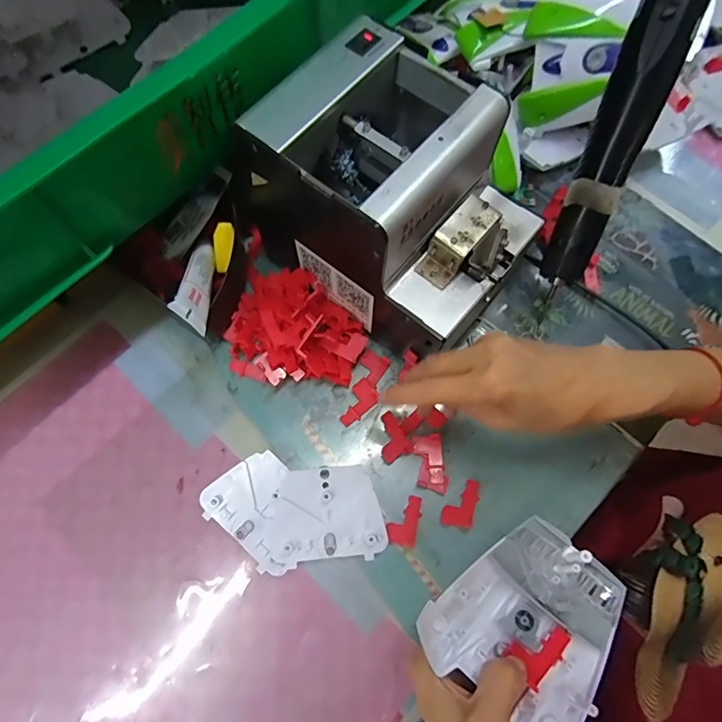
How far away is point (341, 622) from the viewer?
1.005 ft

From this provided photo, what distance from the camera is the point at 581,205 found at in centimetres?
33.8

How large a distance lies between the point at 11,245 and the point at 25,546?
0.730 feet

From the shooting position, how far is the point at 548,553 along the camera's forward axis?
0.887 feet

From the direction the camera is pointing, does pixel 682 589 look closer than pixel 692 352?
Yes

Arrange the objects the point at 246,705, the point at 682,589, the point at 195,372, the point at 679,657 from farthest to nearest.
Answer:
the point at 195,372
the point at 246,705
the point at 682,589
the point at 679,657

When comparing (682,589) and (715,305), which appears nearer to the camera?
(682,589)

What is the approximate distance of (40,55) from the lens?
336mm

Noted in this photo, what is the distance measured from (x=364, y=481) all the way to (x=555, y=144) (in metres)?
0.355

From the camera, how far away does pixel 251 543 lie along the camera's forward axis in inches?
12.29

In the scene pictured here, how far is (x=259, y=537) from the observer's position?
12.31 inches

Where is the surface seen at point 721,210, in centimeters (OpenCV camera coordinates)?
(33.3, -13.8, 43.0)

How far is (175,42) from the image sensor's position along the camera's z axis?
318 mm

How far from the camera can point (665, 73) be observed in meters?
0.302

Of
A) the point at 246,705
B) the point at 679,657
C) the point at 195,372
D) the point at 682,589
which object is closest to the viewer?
the point at 679,657

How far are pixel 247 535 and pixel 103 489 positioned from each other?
4.94 inches

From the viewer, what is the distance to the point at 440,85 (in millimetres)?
300

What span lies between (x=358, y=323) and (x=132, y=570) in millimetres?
257

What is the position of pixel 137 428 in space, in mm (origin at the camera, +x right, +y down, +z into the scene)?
(-184, 56, 351)

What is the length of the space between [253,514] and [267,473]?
0.032 metres

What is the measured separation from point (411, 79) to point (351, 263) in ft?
0.425

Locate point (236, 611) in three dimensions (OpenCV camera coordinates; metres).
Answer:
(-0.091, 0.182, 0.306)

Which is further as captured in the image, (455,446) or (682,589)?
(455,446)
